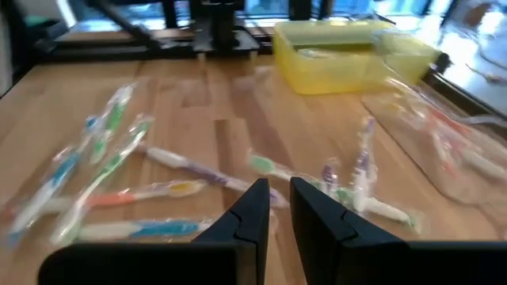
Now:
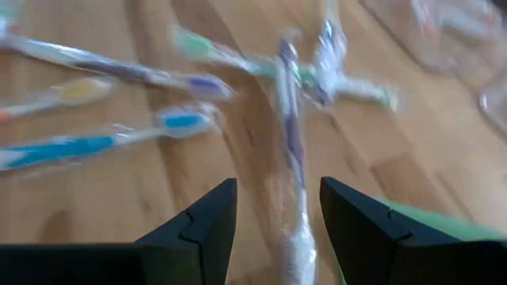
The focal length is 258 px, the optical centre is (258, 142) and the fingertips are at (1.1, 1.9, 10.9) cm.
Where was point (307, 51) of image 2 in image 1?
[345, 176]
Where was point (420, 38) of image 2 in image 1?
[443, 175]
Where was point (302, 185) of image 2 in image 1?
out of view
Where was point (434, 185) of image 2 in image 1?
out of view
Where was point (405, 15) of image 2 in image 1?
[429, 153]
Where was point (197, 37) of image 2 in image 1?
[265, 159]
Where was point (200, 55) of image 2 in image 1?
[264, 171]
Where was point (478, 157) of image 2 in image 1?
out of view
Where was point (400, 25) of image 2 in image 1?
[425, 162]
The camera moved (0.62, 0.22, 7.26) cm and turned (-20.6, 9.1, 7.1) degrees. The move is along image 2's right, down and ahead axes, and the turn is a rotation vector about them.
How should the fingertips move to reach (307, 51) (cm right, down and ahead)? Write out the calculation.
In image 1: (345, 176)
Lens distortion: small
With the camera's turn undone = (345, 176) rotated by (20.6, -9.1, -7.1) degrees = (300, 74)
Parallax in y = 74 - 51 = 23 px
Pixels from centre = 74 - 142 = -68 px
Depth = (focal length * move down - pixels from centre * move ahead) / parallax = (258 * 0.22 - (-68) * 7.26) / 23 = (56.76 - (-493.68)) / 23 = 550.44 / 23 = 23.9 cm
Right of the camera = (x - centre x) * depth / focal length = (307 - 258) * 23.9 / 258 = 4.5 cm
Down from the camera = (y - centre y) * depth / focal length = (51 - 142) * 23.9 / 258 = -8.4 cm
From the fingertips = (right, down, depth) - fingertips = (4.5, -8.4, 23.9) - (1.1, 1.9, 10.9) = (3.4, -10.3, 13.0) cm
Is that point where the fingertips would close? no
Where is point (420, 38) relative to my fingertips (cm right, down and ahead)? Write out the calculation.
In image 1: (443, 175)
Lens distortion: small
With the camera's turn undone = (443, 175) rotated by (20.6, -9.1, -7.1) degrees = (388, 63)
Parallax in x = 388 - 420 = -32 px
Pixels from centre = 388 - 258 = 130 px
Depth = (focal length * move right - pixels from centre * move ahead) / parallax = (258 * 0.62 - 130 * 7.26) / (-32) = (159.96 - 943.8) / (-32) = -783.84 / (-32) = 24.5 cm
Right of the camera ≈ 15.6 cm
Down from the camera ≈ -10.0 cm
From the fingertips = (right, down, depth) - fingertips = (15.6, -10.0, 24.5) - (1.1, 1.9, 10.9) = (14.5, -11.9, 13.6) cm
Is that point where the fingertips would close? no
